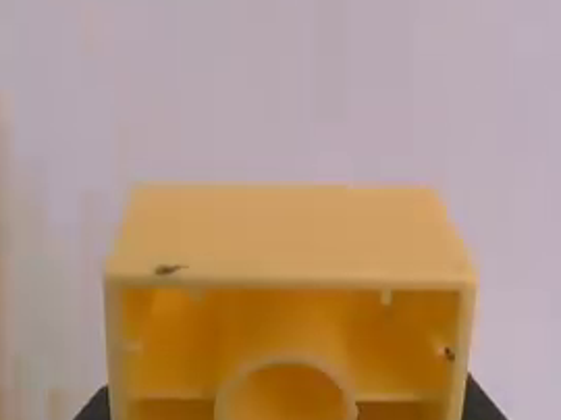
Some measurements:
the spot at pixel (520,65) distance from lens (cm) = 32.2
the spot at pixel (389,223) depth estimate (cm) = 8.1
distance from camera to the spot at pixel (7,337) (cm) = 27.0
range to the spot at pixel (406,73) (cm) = 31.4
